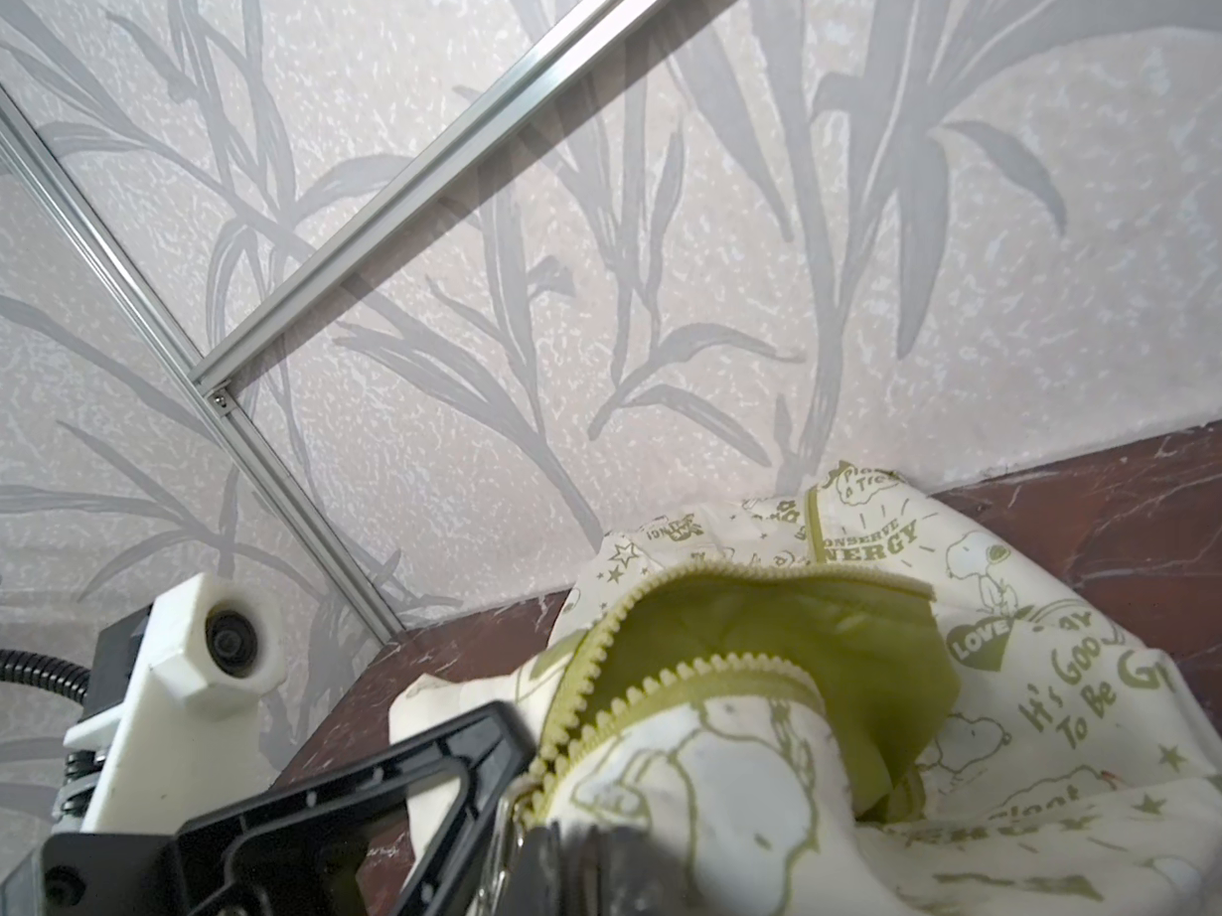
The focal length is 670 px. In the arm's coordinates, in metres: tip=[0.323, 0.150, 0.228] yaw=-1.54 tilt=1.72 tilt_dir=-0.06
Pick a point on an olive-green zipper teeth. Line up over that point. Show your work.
Olive-green zipper teeth: pixel (564, 722)
Spot straight below the gripper: (562, 856)
Error right in the picture ≈ -0.002 m
Error up in the picture ≈ 0.035 m
Picture right, in the arm's axes = (cos(yaw), sin(yaw)) = (cos(-1.54), sin(-1.54)) = (0.031, -1.000)
Picture up, in the arm's axes = (-sin(yaw), cos(yaw)) = (1.000, 0.031)
Move = error right * picture right + error up * picture up = -0.002 * (0.031, -1.000) + 0.035 * (1.000, 0.031) = (0.035, 0.003) m
Goal = tip + move = (0.323, 0.150) + (0.035, 0.003) = (0.358, 0.153) m
Length of the move = sqrt(0.035^2 + 0.003^2) = 0.035 m
Lined up before the move (within 0.02 m)? 0.035 >= 0.02, so no
